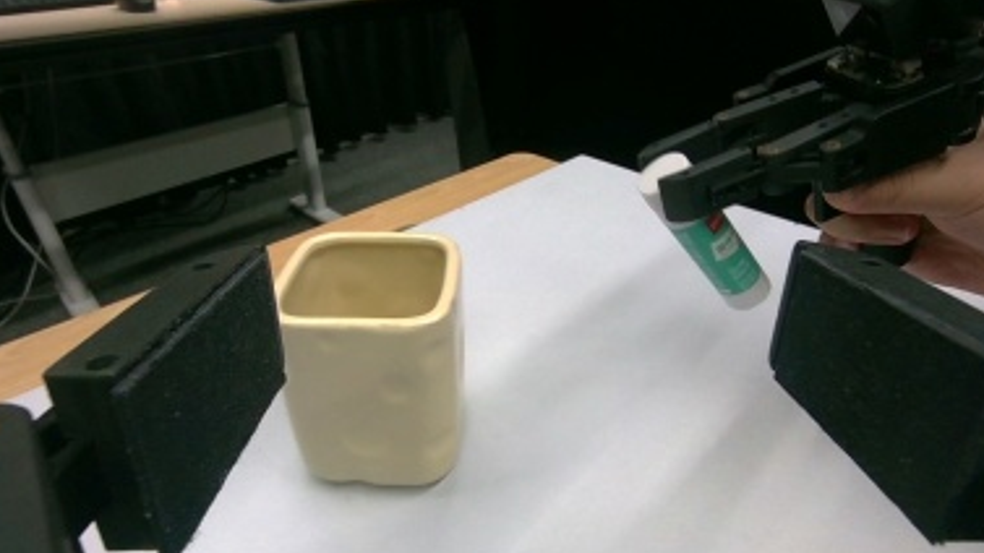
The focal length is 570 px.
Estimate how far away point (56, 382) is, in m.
0.060
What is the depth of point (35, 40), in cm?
87.1
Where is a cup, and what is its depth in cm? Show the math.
Pixel: (366, 283)
Opposite edges: (370, 233), (370, 481)
Size in the image = 481 - 233 = 248 px
True size ≈ 12.4 cm
Distance = focal length · true size / size in the image = 570 · 12.4 / 248 = 28.5 cm
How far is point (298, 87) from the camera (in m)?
1.749
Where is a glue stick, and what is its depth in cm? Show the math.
Pixel: (708, 236)
Opposite edges: (684, 247), (724, 219)
Size in the image = √((724 - 684)² + (247 - 219)²) = 49 px
True size ≈ 2.3 cm
Distance = focal length · true size / size in the image = 570 · 2.3 / 49 = 26.8 cm
